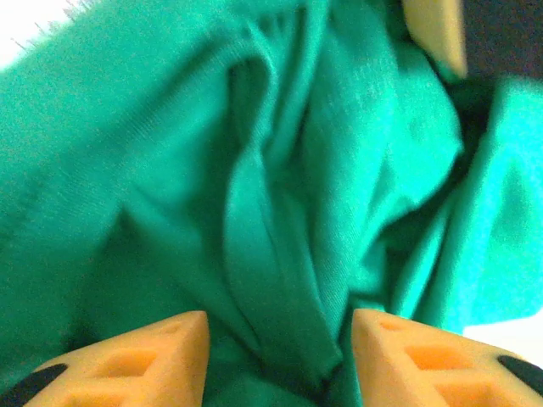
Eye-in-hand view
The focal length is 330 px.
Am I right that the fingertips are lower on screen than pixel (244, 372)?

No

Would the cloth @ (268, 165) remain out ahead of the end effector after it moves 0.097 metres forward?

No

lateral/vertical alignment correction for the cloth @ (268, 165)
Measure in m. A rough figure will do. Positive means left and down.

0.00, -0.03

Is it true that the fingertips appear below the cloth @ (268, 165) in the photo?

Yes

